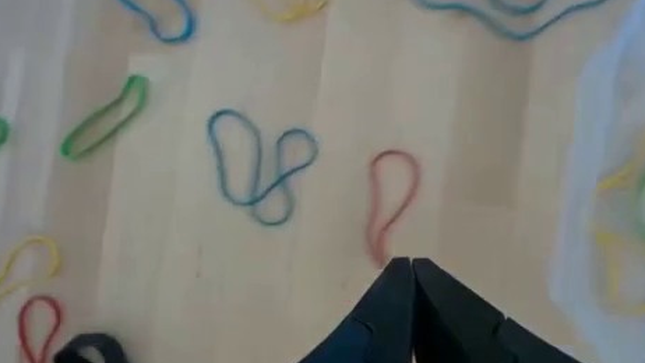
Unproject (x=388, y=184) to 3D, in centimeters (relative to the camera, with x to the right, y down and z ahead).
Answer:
(4.5, 0.3, 30.3)

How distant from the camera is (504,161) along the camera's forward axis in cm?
29.2

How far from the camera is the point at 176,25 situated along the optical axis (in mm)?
333

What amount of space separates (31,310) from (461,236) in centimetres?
31.2

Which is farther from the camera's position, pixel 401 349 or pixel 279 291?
pixel 279 291

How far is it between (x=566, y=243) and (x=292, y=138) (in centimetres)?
19.5

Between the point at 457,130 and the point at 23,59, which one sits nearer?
the point at 457,130

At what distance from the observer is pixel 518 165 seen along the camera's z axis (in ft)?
0.951

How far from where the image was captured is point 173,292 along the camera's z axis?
0.322m

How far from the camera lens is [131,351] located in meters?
0.324

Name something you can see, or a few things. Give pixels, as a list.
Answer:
- red band [388, 201]

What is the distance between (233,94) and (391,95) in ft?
0.360

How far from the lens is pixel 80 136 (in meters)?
0.340

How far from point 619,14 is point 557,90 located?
0.064 meters

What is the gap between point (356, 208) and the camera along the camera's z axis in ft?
1.001

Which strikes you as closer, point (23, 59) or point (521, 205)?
point (521, 205)

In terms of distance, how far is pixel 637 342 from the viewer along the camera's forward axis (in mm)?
271

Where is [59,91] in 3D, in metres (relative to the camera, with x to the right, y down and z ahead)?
(-0.191, -0.065, 0.344)
